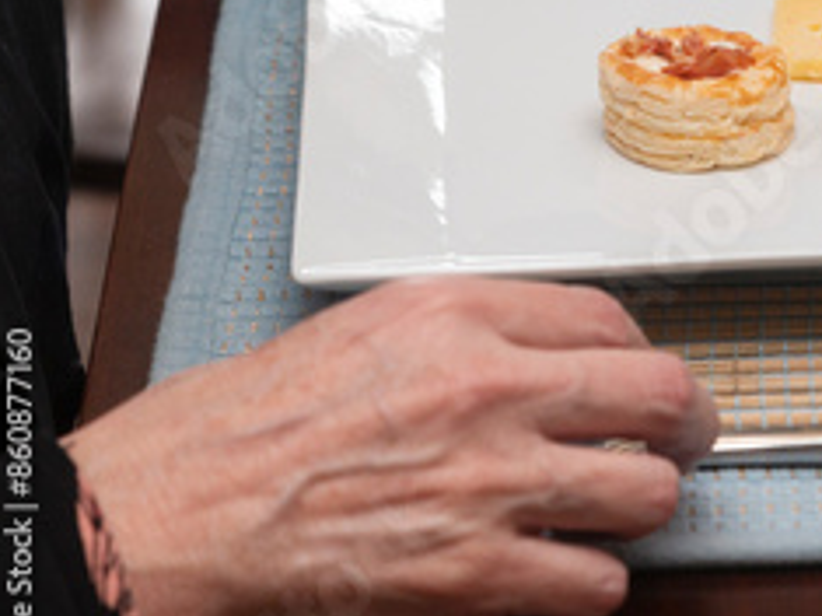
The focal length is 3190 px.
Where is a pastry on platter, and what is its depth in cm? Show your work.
Position in the image: (694, 99)
Endpoints: (599, 89), (792, 110)
Apparent size = √((792 − 599)² + (110 − 89)²) = 194 px
True size ≈ 5.4 cm
Depth = focal length × true size ÷ apparent size = 3190 × 5.4 ÷ 194 = 88.8 cm
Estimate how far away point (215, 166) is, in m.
0.909
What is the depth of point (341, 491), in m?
0.747
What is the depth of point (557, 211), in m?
0.873
